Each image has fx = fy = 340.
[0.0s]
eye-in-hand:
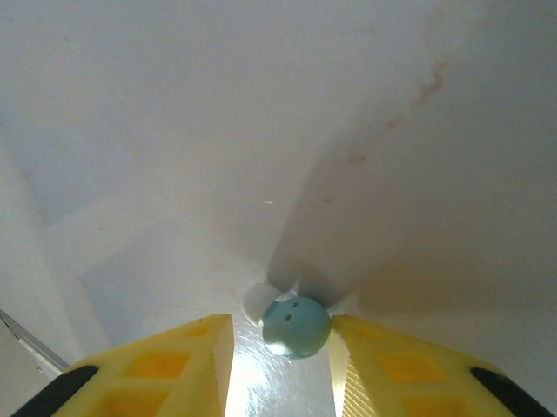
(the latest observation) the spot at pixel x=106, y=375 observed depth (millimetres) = 61
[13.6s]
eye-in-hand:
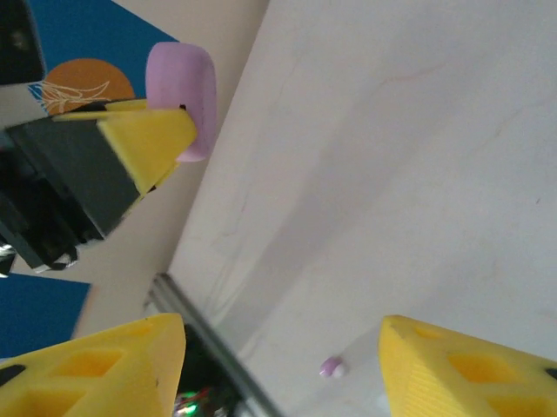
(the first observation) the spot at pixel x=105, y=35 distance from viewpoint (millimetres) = 85
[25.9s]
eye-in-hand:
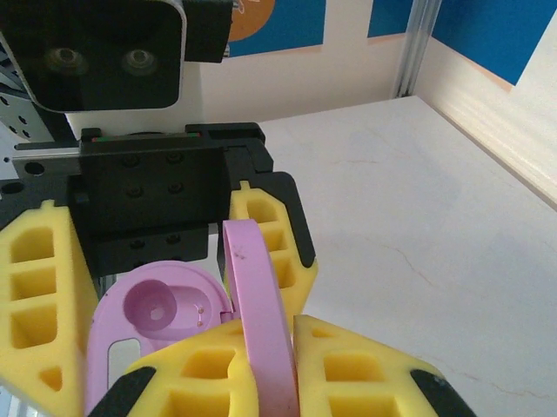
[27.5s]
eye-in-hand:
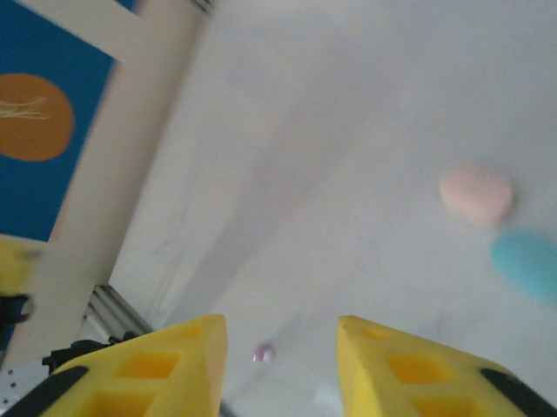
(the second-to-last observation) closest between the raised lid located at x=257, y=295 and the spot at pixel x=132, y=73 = raised lid located at x=257, y=295
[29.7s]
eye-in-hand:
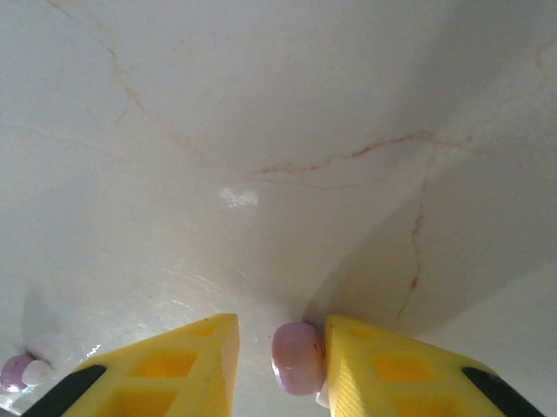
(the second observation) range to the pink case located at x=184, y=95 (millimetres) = 160
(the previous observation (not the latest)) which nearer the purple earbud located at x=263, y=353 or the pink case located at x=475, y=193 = pink case
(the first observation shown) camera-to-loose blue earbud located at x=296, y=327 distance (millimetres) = 85
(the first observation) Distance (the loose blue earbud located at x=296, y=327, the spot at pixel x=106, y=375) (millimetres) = 43
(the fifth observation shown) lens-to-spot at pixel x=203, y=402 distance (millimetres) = 58
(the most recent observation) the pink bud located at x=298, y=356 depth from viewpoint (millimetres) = 89
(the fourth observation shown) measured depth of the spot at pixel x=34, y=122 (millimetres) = 650
